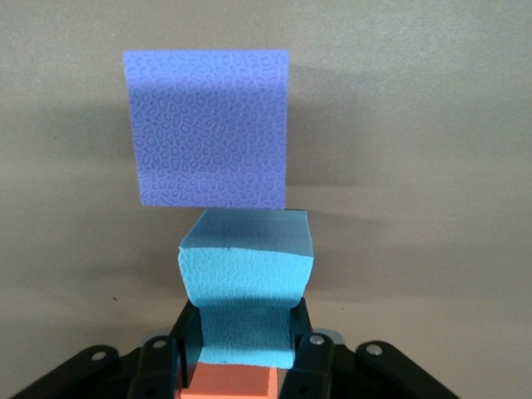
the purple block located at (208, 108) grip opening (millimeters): 59
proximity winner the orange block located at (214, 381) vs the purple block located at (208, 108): purple block
